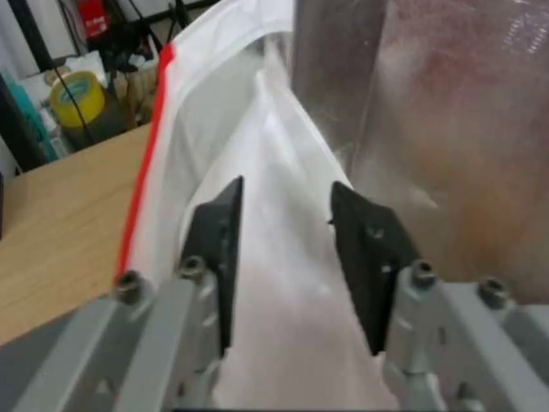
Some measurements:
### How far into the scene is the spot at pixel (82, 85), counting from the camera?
808 mm

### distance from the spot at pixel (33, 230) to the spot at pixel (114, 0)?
2181 mm

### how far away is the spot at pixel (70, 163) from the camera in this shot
552 mm

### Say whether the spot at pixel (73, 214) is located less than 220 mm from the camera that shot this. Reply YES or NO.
NO

